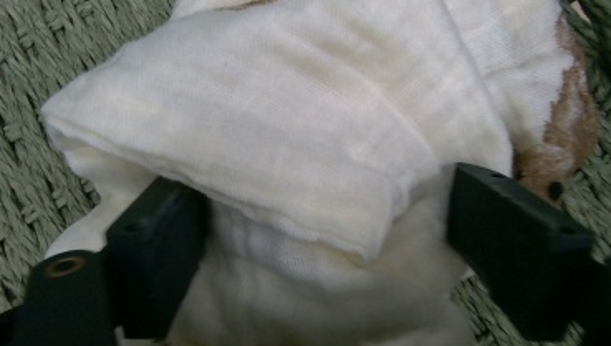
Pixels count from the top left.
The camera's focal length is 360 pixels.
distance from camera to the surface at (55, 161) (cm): 11.2
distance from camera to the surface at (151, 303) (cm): 6.3
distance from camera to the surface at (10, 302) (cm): 11.1
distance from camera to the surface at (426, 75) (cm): 9.0
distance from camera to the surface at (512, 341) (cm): 11.1
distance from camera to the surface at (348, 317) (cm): 8.8
